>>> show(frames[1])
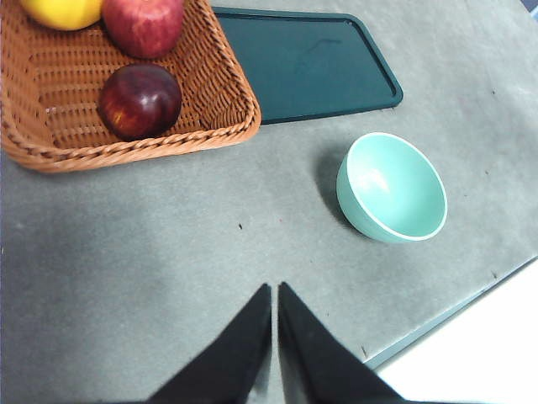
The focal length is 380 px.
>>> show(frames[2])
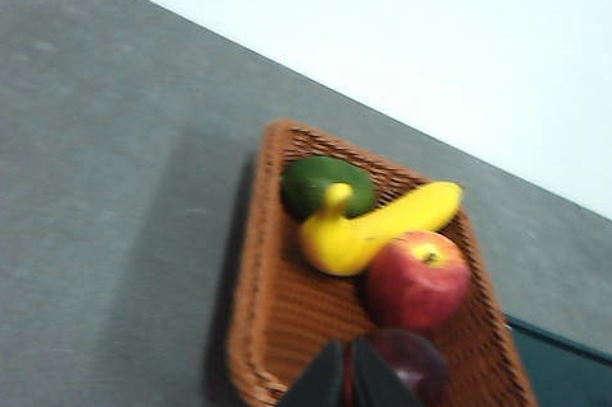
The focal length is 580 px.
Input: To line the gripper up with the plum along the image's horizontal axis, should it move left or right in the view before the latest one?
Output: Left
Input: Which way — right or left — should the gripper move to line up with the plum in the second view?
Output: Right
